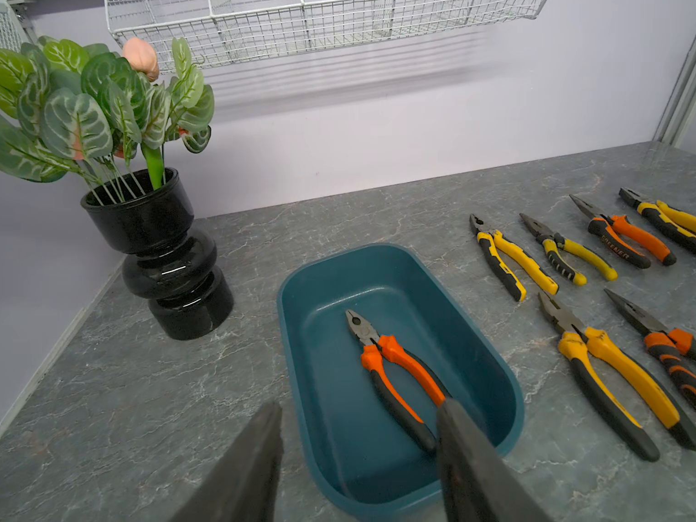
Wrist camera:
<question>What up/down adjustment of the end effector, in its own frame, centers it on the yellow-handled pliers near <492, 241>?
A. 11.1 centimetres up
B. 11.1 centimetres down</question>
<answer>B. 11.1 centimetres down</answer>
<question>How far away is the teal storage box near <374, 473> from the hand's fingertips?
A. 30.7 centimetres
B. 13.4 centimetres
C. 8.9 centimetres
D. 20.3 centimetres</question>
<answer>D. 20.3 centimetres</answer>
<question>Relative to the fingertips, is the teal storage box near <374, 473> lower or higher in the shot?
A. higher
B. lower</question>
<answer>B. lower</answer>
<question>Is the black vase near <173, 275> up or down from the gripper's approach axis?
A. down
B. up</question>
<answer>A. down</answer>
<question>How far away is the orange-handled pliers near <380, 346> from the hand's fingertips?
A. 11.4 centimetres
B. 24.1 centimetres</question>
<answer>B. 24.1 centimetres</answer>
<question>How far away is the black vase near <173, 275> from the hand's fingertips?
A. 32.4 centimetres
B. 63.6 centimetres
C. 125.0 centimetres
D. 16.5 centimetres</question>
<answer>A. 32.4 centimetres</answer>
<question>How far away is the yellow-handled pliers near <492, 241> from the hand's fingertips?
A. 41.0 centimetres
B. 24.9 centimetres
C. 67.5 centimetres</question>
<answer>A. 41.0 centimetres</answer>
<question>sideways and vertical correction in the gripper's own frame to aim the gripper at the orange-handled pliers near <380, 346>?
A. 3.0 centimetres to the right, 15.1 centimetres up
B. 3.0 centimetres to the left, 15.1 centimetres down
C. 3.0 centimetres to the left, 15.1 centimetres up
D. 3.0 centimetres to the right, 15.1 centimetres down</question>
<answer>D. 3.0 centimetres to the right, 15.1 centimetres down</answer>
